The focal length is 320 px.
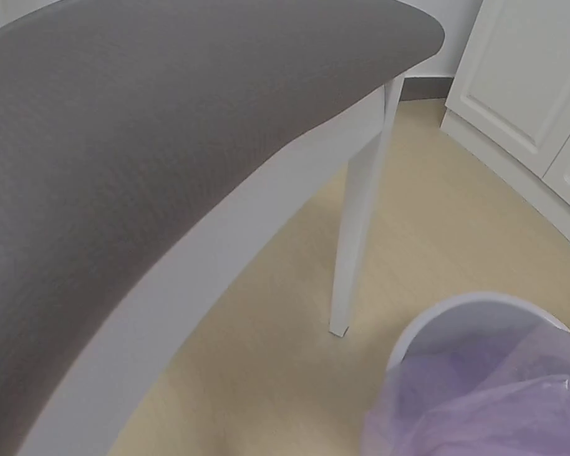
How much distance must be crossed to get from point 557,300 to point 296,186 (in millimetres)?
681

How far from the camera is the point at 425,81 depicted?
3.621 ft

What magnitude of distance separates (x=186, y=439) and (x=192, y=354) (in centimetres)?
12.9

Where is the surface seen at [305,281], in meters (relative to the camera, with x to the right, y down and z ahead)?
(0.034, 0.094, 0.578)

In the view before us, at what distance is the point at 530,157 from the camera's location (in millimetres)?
701

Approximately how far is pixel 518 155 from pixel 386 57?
2.713 feet

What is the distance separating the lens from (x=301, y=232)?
0.663 meters

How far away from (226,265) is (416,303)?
1.577 feet

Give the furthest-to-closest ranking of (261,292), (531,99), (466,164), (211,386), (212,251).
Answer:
(466,164) → (531,99) → (261,292) → (211,386) → (212,251)

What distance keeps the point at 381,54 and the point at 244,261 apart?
0.114m

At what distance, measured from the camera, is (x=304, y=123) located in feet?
0.374

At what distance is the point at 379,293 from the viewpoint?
1.813 ft

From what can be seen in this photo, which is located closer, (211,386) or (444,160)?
(211,386)

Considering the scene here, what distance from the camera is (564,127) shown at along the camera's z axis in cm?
58.9

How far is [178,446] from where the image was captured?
395mm

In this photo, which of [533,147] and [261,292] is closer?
[261,292]

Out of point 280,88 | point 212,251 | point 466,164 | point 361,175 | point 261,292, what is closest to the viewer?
point 280,88

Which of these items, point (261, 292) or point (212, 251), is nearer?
point (212, 251)

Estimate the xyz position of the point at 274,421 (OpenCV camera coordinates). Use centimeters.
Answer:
(-2.9, 26.3, 40.9)

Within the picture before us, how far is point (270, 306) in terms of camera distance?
1.786 feet

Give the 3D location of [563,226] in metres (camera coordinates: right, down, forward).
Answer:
(0.719, -0.046, 0.651)

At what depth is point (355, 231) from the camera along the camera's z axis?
33.5 centimetres

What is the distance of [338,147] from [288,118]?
4.12 inches
